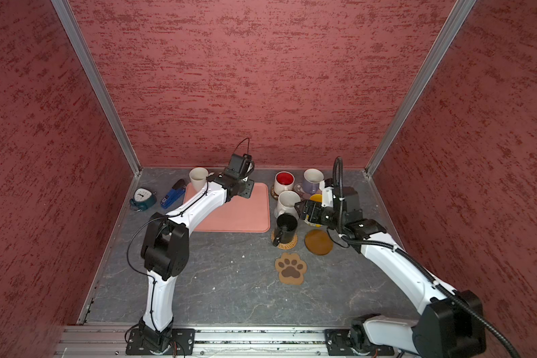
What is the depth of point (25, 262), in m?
0.638
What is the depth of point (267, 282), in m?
0.884
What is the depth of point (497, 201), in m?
0.647
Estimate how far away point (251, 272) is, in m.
0.904
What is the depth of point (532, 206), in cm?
56.8
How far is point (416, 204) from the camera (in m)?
0.944
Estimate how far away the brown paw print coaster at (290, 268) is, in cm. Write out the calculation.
Real size ≈ 11.8 cm
Endpoints: (289, 284), (292, 252)
Size in pixels = √((292 - 289)² + (284 - 252)²) = 32 px
Focal length ≈ 240 px
Distance from the camera = focal length · real size / size in pixels = 240 · 11.8 / 32 = 88.5 cm
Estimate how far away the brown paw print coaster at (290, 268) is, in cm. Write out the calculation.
Real size ≈ 11.9 cm
Endpoints: (274, 267), (306, 270)
Size in pixels = √((306 - 274)² + (270 - 267)²) = 32 px
Distance from the camera = focal length · real size / size in pixels = 240 · 11.9 / 32 = 89.2 cm
